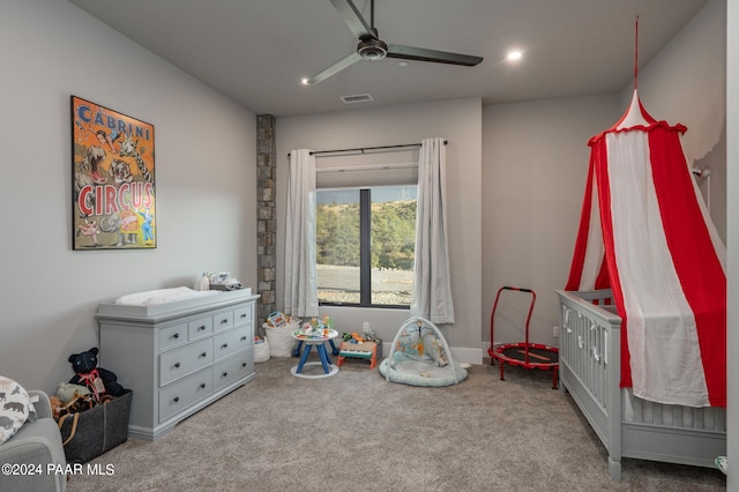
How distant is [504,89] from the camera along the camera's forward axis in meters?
3.91

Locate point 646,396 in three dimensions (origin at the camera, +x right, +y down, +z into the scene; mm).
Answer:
(1401, 763, 2025)

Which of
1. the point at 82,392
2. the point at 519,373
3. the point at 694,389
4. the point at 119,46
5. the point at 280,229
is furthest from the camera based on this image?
the point at 280,229

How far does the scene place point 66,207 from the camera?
8.23ft

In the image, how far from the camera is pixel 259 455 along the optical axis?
232 cm

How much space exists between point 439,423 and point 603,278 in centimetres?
176

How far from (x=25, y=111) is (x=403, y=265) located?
10.9 feet

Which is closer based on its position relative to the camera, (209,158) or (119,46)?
(119,46)

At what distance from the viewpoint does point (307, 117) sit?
15.1 feet

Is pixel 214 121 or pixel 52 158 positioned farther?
pixel 214 121

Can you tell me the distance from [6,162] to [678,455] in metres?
3.90

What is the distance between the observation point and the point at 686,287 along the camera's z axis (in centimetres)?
212

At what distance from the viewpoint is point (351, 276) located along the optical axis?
15.1 feet

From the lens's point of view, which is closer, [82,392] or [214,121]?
[82,392]

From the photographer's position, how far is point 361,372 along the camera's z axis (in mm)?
3785

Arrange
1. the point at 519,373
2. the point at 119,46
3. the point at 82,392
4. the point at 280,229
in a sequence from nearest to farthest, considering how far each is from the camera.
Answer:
the point at 82,392 < the point at 119,46 < the point at 519,373 < the point at 280,229

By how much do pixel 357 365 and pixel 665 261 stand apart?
2736 millimetres

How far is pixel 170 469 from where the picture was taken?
2.18 meters

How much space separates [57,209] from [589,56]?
399cm

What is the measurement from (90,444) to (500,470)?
229 centimetres

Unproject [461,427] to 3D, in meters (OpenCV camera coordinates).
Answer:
(0.61, 1.21, 2.67)

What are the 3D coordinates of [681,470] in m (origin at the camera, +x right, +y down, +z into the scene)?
(1.68, 1.21, 2.15)

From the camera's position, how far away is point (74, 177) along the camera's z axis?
2.55 m
